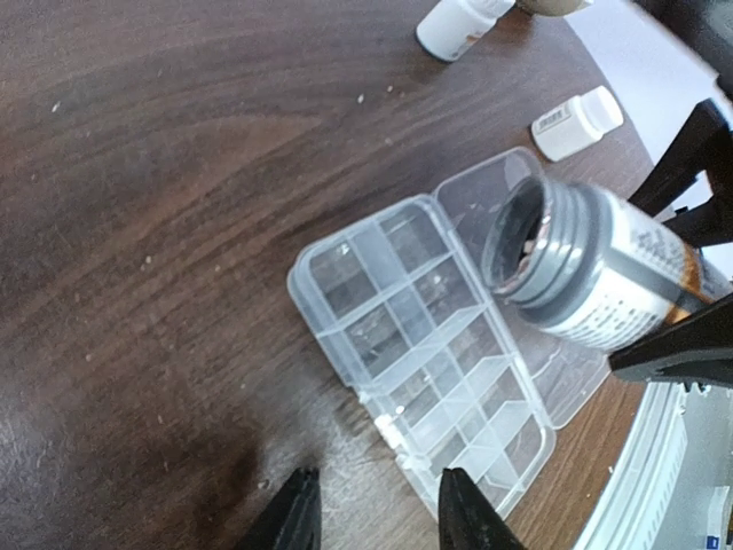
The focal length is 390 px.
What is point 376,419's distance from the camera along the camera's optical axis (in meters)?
0.123

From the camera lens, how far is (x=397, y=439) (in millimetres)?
123

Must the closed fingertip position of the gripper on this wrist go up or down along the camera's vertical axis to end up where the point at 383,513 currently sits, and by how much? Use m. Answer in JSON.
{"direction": "down", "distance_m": 0.030}

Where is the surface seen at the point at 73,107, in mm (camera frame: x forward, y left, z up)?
(98, 108, 64)

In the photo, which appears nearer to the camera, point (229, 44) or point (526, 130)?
point (229, 44)

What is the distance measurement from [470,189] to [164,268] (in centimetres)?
14.5

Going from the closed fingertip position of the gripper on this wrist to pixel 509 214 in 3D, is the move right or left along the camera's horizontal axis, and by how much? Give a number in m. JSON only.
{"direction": "right", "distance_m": 0.045}

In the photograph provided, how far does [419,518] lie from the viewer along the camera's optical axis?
13.2 cm

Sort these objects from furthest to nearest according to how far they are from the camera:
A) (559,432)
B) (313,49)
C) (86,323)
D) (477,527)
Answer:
(559,432), (313,49), (86,323), (477,527)

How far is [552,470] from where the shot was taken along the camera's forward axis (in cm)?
17.7

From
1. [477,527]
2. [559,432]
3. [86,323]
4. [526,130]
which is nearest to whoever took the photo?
[477,527]

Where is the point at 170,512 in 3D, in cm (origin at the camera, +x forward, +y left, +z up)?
(9.1, 6.2, -6.7)

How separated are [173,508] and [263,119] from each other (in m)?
0.140

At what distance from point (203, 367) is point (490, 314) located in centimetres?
11.5

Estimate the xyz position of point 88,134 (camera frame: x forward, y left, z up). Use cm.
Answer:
(10.0, 9.9, 5.3)

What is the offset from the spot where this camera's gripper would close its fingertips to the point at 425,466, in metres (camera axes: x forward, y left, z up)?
(0.036, -0.016, -0.012)

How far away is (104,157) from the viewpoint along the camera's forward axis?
10.2 centimetres

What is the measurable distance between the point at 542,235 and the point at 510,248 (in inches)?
1.22

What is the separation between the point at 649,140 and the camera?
44.5cm

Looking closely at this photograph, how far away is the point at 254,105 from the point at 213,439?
0.400 ft

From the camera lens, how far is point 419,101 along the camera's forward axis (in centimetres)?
18.6

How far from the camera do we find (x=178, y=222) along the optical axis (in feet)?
0.369

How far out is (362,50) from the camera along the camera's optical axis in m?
0.174

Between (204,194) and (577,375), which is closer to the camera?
(204,194)

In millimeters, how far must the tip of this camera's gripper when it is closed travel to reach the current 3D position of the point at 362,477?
35

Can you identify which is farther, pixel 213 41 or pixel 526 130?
pixel 526 130

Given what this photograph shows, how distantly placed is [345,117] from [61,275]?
12.7 cm
